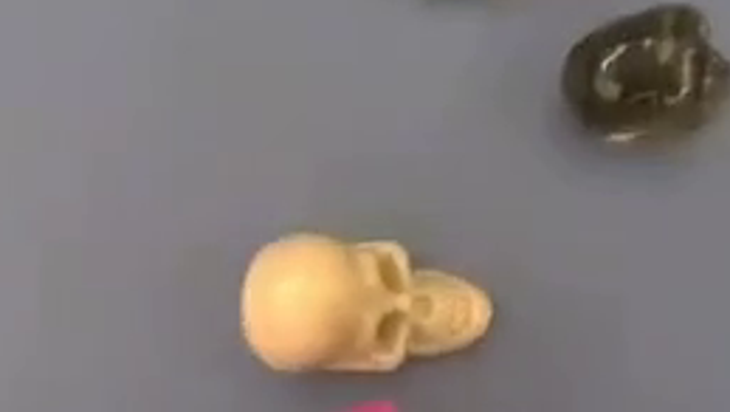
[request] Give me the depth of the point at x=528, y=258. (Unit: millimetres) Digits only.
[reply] 138
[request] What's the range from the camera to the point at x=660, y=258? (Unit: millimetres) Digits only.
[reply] 137
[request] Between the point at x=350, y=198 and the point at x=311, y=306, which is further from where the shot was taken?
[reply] point at x=350, y=198
